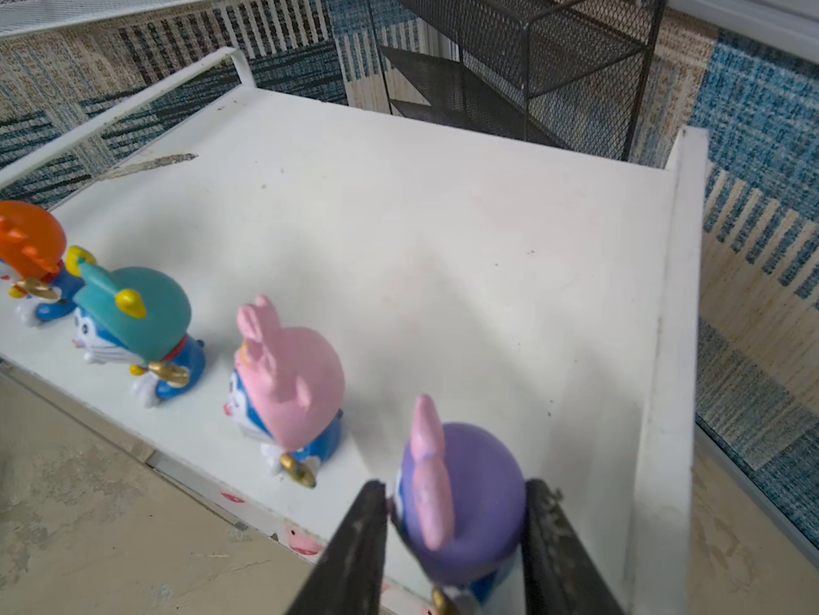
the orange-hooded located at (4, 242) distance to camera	5.5 inches
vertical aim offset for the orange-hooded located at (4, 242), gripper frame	Up: 1.3 inches
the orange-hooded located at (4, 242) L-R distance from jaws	Left: 5.9 inches
